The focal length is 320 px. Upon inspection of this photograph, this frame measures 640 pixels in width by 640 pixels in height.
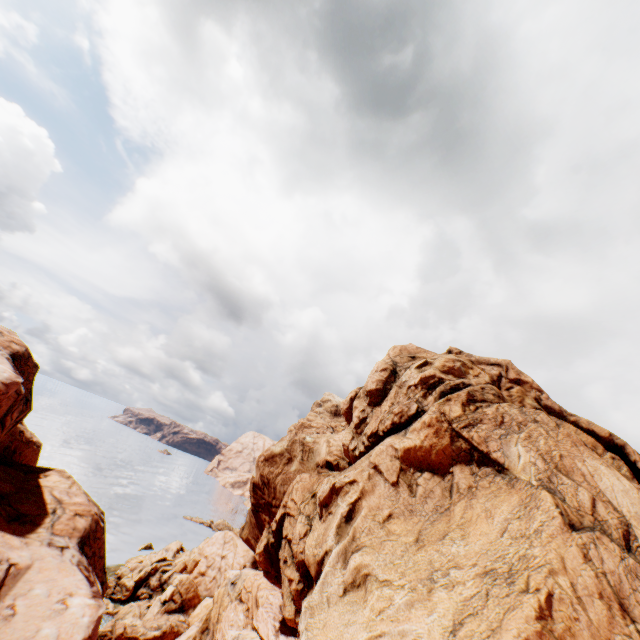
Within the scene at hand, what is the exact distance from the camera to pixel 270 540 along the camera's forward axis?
24094 millimetres

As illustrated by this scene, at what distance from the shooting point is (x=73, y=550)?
19.6 m

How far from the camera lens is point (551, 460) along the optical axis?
20.0 m

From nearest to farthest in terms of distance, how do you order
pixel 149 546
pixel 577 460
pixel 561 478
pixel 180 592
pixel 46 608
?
pixel 46 608
pixel 561 478
pixel 577 460
pixel 180 592
pixel 149 546

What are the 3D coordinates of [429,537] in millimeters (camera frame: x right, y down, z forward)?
(5855, 11629, 17109)

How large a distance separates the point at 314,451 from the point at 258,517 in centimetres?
1119

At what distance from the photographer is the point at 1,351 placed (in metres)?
24.5

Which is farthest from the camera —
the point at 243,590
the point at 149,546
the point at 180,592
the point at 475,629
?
the point at 149,546

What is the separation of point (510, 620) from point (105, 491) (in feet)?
312

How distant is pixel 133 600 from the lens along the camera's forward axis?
132ft

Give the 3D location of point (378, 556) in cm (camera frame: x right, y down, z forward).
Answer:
(296, 1196, 1619)

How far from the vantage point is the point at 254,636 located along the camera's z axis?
2589 cm

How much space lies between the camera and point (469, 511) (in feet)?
59.0

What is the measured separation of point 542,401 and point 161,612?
4664cm

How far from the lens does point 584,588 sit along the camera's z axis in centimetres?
1391

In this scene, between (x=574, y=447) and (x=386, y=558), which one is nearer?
(x=386, y=558)

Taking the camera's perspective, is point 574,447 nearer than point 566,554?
No

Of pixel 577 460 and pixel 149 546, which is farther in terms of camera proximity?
pixel 149 546

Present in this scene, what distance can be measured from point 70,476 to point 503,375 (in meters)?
38.2

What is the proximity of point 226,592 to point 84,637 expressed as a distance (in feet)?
81.9

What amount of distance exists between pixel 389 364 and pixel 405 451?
8.24 meters

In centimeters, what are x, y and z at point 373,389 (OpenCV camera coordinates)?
(435, 566, 2605)

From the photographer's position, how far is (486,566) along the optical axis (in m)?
14.9
